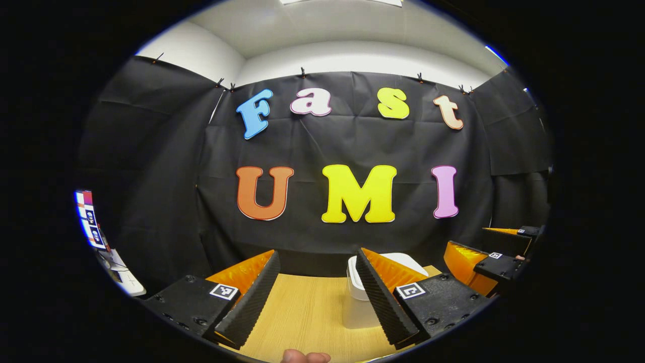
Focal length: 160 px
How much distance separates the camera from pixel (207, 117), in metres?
0.749
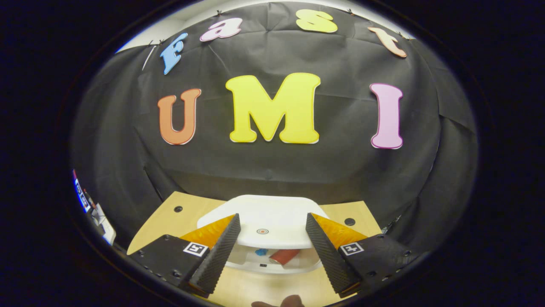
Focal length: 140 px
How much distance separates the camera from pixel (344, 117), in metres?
0.405
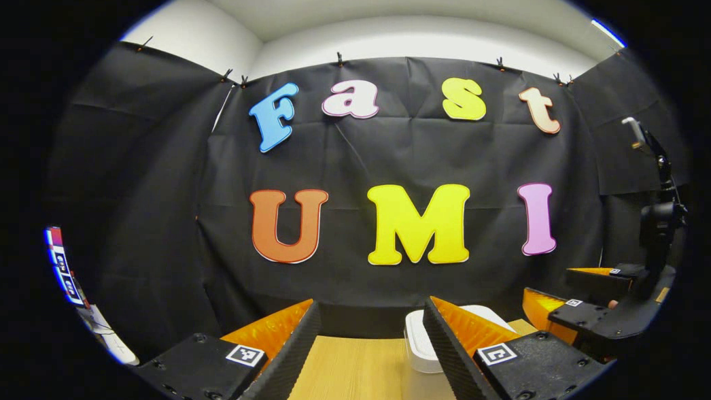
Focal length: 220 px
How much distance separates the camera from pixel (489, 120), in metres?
0.636
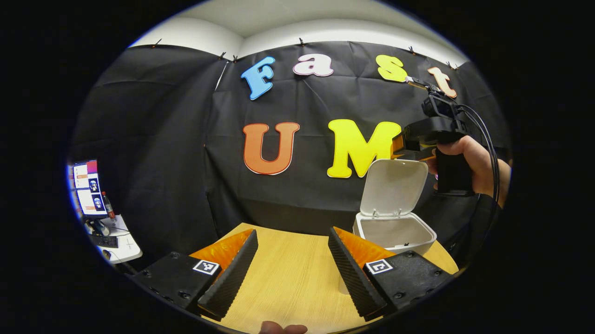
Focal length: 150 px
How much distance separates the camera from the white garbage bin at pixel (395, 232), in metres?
0.351
